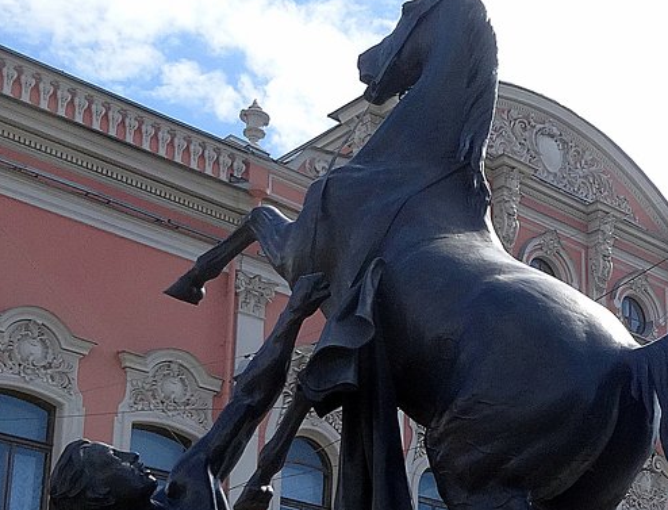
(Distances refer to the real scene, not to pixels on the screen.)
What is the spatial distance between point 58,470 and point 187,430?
12171 millimetres

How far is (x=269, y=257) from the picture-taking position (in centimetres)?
413

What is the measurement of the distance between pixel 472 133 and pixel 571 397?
1.01m

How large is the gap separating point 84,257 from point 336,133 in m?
4.67

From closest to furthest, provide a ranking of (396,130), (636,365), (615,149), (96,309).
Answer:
(636,365) < (396,130) < (96,309) < (615,149)

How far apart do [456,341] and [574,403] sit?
0.33m

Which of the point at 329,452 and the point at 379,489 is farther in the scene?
the point at 329,452

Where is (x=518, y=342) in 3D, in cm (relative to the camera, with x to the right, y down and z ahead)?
(42, 20, 331)

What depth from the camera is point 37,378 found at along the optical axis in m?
14.7

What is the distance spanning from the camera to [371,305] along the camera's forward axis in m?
3.55

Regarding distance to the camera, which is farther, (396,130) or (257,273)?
(257,273)

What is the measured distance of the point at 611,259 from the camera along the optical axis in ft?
67.9

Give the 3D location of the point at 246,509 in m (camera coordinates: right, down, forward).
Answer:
(-0.21, 0.62, 3.60)

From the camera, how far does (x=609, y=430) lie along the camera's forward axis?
10.7 ft

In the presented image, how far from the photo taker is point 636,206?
71.4ft

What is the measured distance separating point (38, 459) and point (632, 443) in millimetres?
12020

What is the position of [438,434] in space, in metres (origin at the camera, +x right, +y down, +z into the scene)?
(0.24, 0.41, 3.37)

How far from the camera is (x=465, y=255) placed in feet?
11.9

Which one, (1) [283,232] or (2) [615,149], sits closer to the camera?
(1) [283,232]

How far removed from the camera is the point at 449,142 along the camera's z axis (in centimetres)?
401

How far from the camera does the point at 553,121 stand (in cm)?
2084

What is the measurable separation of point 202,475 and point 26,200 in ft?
39.1

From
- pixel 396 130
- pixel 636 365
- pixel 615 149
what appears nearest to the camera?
pixel 636 365
